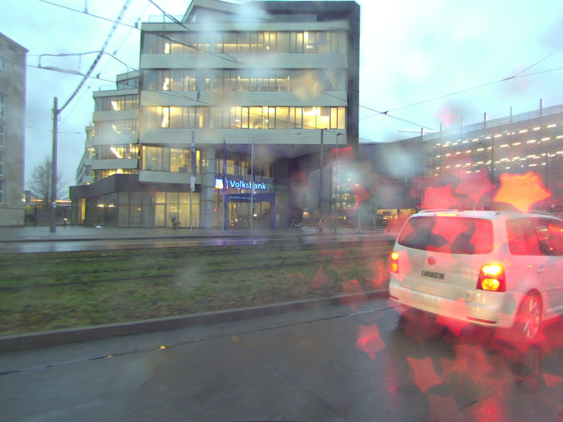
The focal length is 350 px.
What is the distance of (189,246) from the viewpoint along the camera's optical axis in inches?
570

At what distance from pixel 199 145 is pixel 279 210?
41.0 ft

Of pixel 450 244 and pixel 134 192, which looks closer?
pixel 450 244

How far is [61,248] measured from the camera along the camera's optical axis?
39.5 feet

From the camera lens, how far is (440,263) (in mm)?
4565

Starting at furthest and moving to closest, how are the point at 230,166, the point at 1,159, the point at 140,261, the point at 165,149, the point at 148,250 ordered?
the point at 230,166, the point at 165,149, the point at 1,159, the point at 148,250, the point at 140,261

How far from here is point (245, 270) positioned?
827 cm

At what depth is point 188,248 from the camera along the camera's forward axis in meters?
13.6

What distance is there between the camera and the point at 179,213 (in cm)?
3764

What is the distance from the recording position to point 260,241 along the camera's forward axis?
17535mm

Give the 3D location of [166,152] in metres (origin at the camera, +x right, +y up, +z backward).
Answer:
(-12.02, 5.88, -35.89)

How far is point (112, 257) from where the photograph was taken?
34.4 ft

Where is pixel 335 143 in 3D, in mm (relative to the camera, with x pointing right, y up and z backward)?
(5403, 6567, -35353)

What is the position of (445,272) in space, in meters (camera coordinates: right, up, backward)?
(2.07, -0.75, -4.47)

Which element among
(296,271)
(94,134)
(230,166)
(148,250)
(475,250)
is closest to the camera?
(475,250)

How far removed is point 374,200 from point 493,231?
34.8m

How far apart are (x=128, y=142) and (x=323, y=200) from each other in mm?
36871

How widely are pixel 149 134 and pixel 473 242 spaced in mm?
34913

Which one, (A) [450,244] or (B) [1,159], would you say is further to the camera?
(B) [1,159]

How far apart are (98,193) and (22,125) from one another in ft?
49.3

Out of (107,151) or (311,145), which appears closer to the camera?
(311,145)

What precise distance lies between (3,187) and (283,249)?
28.2 metres

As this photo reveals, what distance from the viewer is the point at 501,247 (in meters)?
4.24
